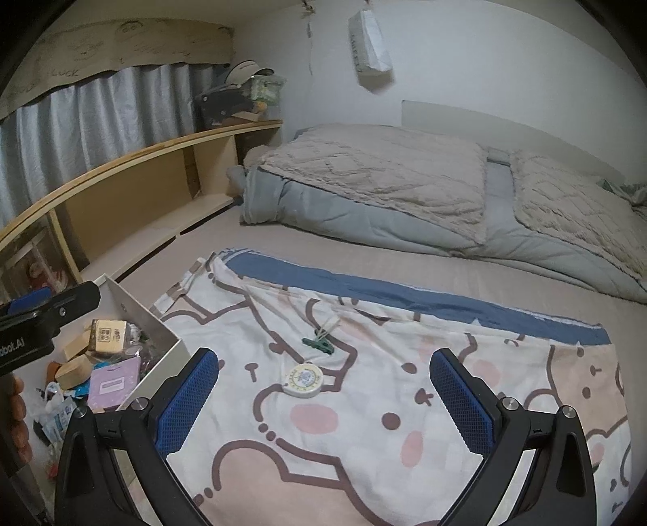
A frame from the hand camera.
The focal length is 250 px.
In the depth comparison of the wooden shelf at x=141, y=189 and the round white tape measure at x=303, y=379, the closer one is the round white tape measure.
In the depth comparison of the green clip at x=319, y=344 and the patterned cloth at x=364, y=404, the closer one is the patterned cloth.
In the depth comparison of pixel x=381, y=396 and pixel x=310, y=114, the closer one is pixel x=381, y=396.
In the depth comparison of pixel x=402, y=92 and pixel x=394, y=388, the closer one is pixel x=394, y=388.
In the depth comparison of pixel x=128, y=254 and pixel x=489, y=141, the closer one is pixel x=128, y=254.
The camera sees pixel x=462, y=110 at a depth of 69.2 cm.
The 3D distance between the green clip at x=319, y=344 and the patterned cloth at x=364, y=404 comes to 11.7 cm.
